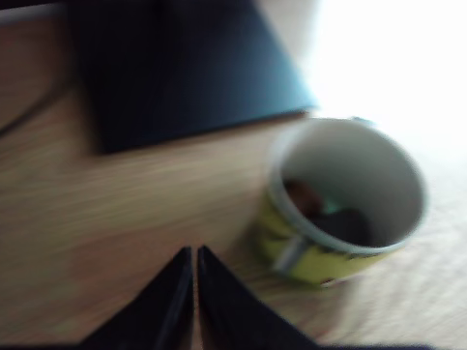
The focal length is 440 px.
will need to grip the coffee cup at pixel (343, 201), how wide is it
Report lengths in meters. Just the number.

0.109

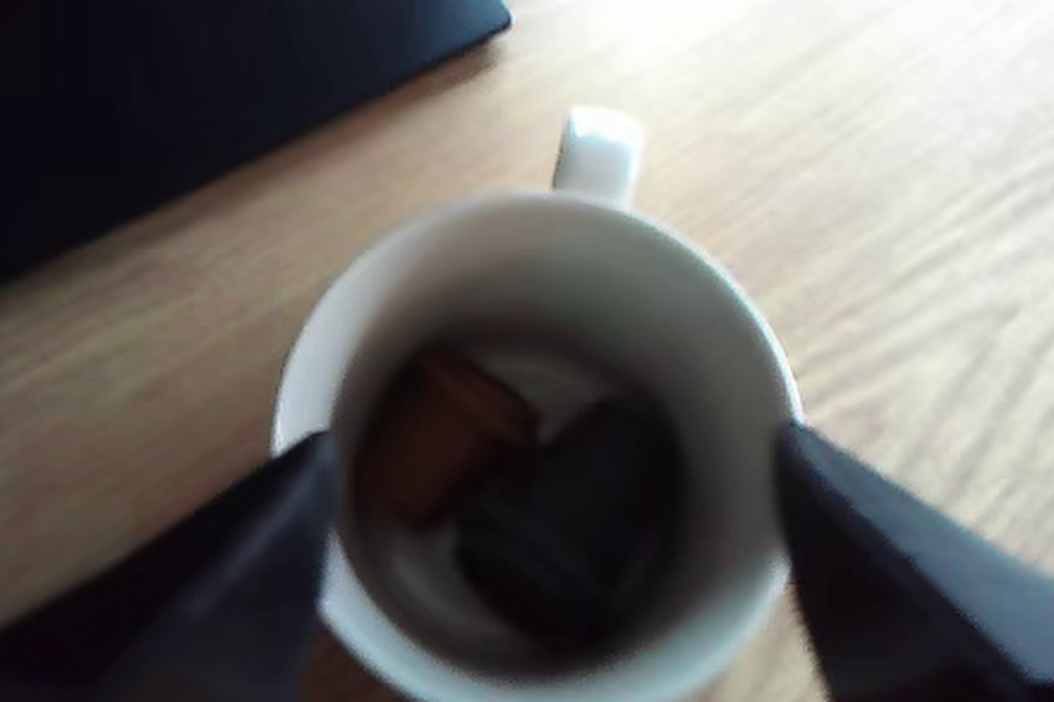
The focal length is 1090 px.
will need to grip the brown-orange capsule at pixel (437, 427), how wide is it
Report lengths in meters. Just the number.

0.025

